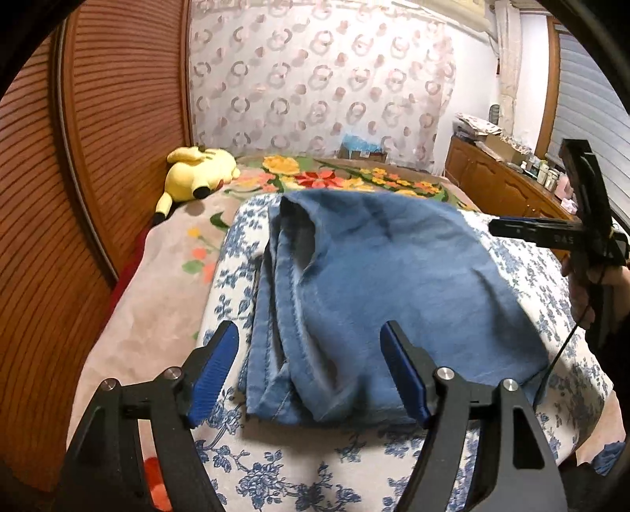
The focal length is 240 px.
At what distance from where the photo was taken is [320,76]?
55.71 inches

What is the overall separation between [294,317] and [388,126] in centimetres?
201.0

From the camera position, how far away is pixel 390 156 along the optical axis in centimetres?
183.8

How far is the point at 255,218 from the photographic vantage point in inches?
12.70

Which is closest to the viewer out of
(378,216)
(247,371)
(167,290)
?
(247,371)

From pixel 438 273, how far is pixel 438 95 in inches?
82.46

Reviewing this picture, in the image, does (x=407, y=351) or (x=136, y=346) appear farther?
(x=136, y=346)

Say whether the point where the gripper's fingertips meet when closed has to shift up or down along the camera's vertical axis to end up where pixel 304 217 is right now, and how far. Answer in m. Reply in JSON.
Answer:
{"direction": "up", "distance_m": 0.078}

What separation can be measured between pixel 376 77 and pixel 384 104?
235 mm

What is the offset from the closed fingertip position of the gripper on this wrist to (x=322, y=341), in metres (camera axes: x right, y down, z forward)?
(0.010, 0.018, 0.033)

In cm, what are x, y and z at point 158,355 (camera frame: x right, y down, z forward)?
(-29.7, 17.9, 39.3)

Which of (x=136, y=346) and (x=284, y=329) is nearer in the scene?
(x=284, y=329)

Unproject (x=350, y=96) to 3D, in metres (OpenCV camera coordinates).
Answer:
(0.323, -1.301, 1.526)

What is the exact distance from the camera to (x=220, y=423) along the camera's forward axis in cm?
13.7

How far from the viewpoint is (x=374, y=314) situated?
0.605 feet

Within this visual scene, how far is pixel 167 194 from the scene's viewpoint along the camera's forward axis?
746mm

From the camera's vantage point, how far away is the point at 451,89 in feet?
4.536

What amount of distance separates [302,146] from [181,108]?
1.177 metres

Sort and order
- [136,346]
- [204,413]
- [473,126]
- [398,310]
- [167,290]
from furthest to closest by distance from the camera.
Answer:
[473,126]
[167,290]
[136,346]
[398,310]
[204,413]

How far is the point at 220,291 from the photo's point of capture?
0.744 feet

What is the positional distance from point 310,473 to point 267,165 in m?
1.199

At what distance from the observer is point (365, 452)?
0.421ft

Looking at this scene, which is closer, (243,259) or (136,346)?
(243,259)

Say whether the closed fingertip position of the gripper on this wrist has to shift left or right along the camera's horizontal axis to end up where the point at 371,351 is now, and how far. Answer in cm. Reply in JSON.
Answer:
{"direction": "right", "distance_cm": 4.4}

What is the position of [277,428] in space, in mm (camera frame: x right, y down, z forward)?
(-21, 112, 140)

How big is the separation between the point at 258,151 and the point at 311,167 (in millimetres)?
891

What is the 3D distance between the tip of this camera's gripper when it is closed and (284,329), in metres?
0.044
